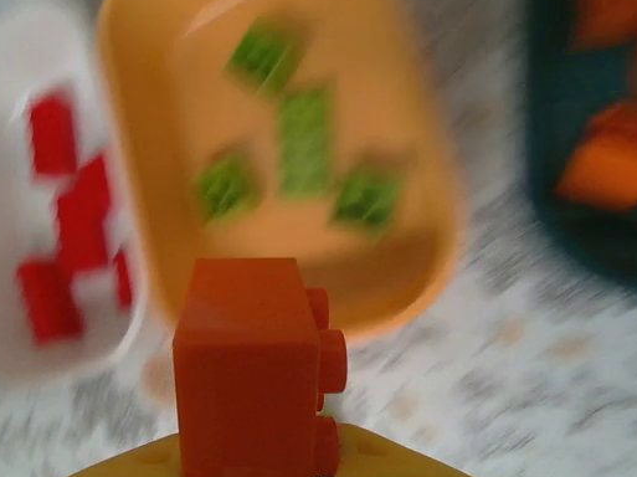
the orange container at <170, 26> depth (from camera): 12.5 in.
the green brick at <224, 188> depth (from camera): 11.8 in.
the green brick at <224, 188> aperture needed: 1.5 in.
